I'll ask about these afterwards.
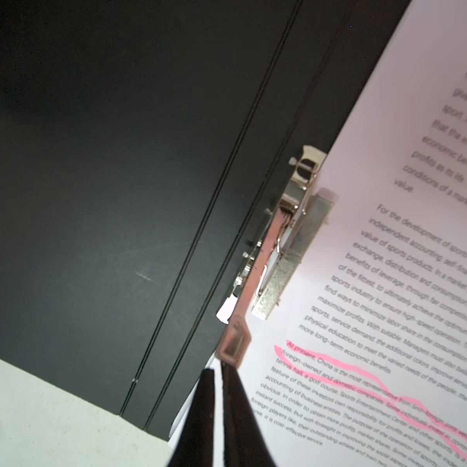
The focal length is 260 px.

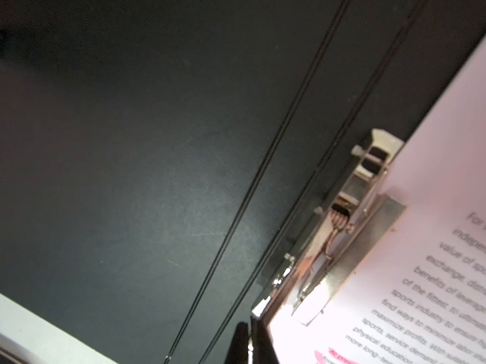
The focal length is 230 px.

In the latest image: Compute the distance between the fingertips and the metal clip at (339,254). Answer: 0.050 m
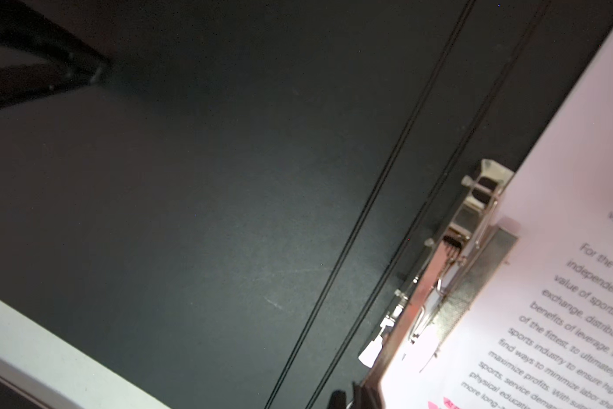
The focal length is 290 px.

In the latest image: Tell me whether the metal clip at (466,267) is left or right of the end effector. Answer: Right
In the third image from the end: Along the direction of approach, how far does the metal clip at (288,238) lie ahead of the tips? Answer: 0.057 m
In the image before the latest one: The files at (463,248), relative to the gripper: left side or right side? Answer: Right
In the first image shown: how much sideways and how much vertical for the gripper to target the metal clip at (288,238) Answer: 0.039 m to the right, 0.024 m up
